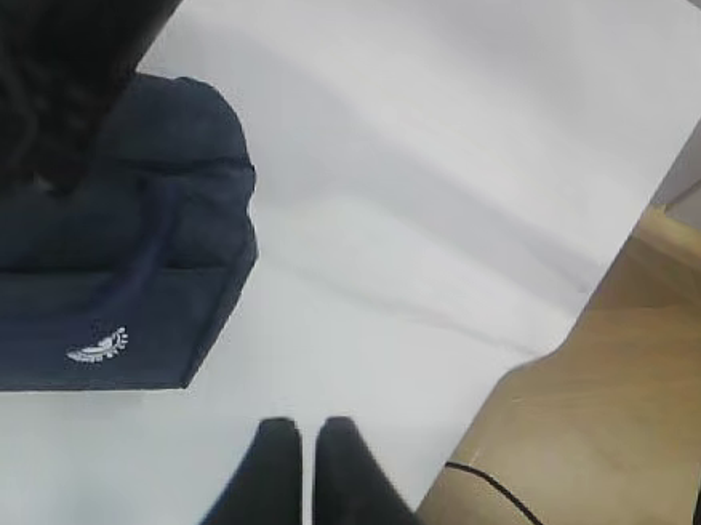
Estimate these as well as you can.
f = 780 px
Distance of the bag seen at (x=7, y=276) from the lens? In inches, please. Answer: approximately 12.9 inches
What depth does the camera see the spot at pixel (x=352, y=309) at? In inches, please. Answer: approximately 22.3 inches
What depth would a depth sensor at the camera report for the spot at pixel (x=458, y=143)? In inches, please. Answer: approximately 25.4 inches
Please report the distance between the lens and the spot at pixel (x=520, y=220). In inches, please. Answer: approximately 24.9 inches
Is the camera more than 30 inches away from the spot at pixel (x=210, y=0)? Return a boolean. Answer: false
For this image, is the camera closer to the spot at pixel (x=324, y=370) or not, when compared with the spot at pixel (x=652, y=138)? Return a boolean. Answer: true
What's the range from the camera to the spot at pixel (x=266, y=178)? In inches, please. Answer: approximately 23.1 inches
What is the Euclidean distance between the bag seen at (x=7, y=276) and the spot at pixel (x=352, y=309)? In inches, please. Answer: approximately 11.1 inches
